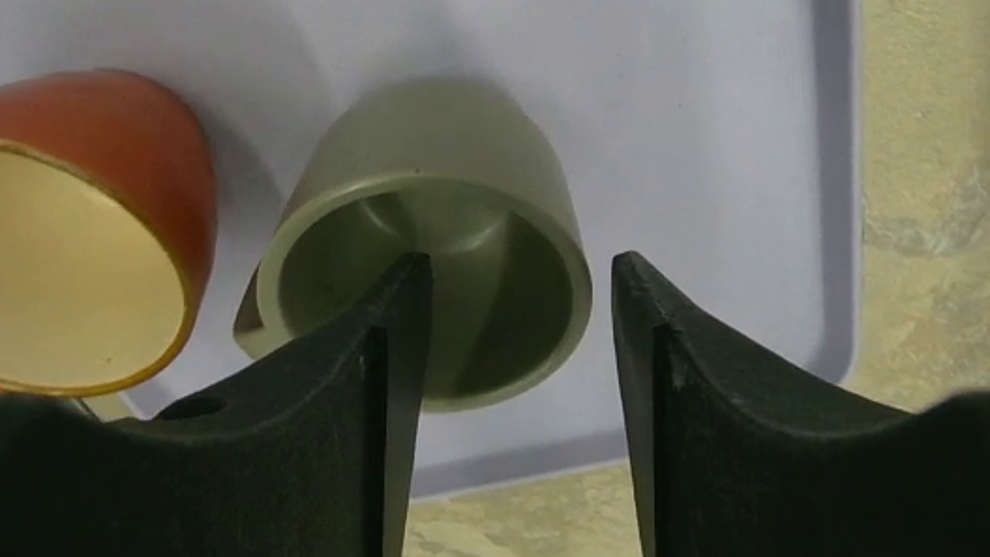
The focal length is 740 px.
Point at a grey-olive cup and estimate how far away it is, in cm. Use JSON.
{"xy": [430, 218], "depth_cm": 19.3}
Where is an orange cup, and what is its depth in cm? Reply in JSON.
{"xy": [70, 229], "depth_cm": 15.8}
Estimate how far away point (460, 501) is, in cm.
28.5
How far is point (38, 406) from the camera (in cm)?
3.4
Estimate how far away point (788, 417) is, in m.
0.07
